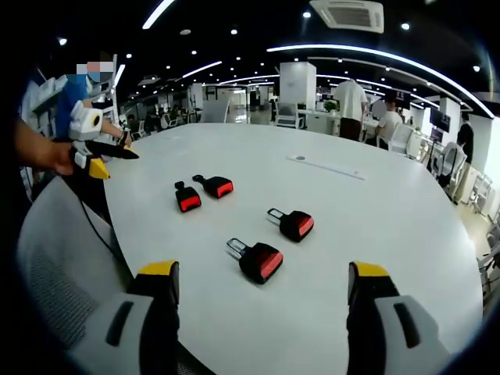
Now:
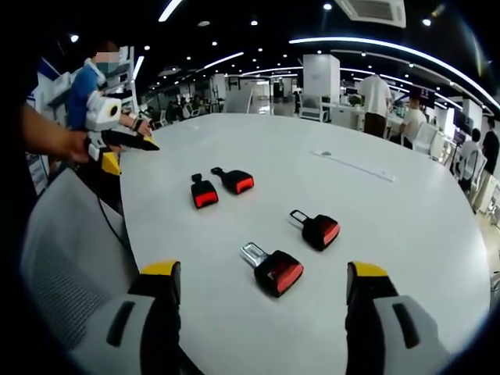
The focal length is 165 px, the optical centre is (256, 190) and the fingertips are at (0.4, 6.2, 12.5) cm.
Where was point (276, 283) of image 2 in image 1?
[259, 271]
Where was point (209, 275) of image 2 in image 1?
[198, 269]
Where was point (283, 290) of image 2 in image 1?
[266, 277]
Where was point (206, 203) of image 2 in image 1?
[190, 207]
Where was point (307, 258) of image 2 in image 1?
[285, 248]
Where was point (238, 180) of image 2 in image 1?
[219, 185]
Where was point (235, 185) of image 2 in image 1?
[216, 190]
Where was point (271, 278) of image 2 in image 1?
[254, 267]
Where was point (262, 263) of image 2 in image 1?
[245, 255]
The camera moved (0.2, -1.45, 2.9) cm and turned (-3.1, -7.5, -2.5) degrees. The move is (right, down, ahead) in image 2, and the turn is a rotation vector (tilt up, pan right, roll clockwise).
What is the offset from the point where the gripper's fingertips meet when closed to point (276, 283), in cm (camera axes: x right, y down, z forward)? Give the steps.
In image 1: (259, 271)
Lens distortion: too large to triangulate
Estimated depth ≈ 16.5 cm
Right of the camera ≈ 2.3 cm
Down from the camera ≈ 10.6 cm
Offset = (right, down, depth) - fingertips = (2.3, 10.6, 16.5) - (0.4, 6.2, 12.5) = (1.9, 4.4, 4.0) cm
Between the fingers? no
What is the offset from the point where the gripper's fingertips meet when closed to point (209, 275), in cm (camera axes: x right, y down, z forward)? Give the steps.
In image 1: (198, 269)
Lens distortion: large, but it has little effect on this depth
Corrected for the turn = (198, 269) rotated by (3.1, 7.5, 2.5) degrees = (219, 254)
Shift in y = 254 - 275 = -21 px
Pixels from centre = 254 - 190 = 64 px
Depth = (focal length × move down - pixels from centre × move ahead) / shift = (165 × (-1.45) - 64 × 2.9) / (-21) = (-239.25 - 185.6) / (-21) = -424.85 / (-21) = 20.2 cm
Right of the camera ≈ -6.5 cm
Down from the camera ≈ 11.8 cm
Offset = (right, down, depth) - fingertips = (-6.5, 11.8, 20.2) - (0.4, 6.2, 12.5) = (-6.9, 5.6, 7.7) cm
Between the fingers? no
